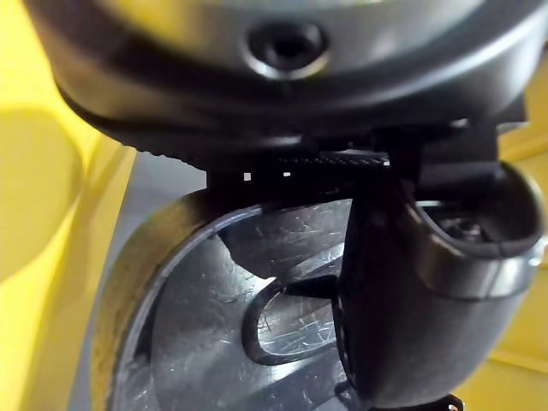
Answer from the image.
Report the depth value at the surface at (355,216).
A. 80 mm B. 223 mm C. 133 mm D. 48 mm
A
Report the depth value at the surface at (205,191).
A. 137 mm B. 96 mm
B
Report the depth value at the surface at (361,216).
A. 38 mm B. 76 mm
B
Report the depth value at the surface at (182,270).
A. 220 mm B. 150 mm C. 102 mm
C
Report the depth value at the surface at (110,293).
A. 96 mm B. 46 mm C. 139 mm D. 67 mm
A
Report the depth value at the surface at (385,286).
A. 33 mm B. 17 mm C. 67 mm
C
From the surface at (361,216), how far is the surface at (110,293)?
A. 208 mm B. 96 mm
B
